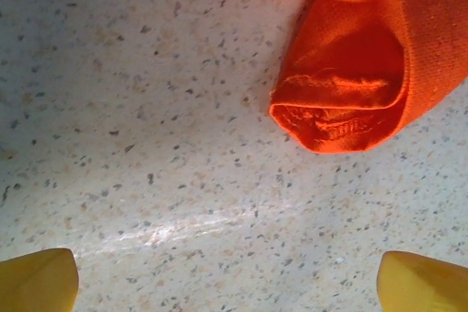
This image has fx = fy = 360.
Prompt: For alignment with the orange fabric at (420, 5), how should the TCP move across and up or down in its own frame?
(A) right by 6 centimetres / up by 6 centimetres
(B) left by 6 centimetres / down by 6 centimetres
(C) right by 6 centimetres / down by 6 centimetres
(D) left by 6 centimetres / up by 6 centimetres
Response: (A) right by 6 centimetres / up by 6 centimetres

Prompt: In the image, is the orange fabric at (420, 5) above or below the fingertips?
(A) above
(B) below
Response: (A) above

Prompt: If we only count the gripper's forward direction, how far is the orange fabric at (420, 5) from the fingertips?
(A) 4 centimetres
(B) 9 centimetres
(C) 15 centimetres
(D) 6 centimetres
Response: (D) 6 centimetres

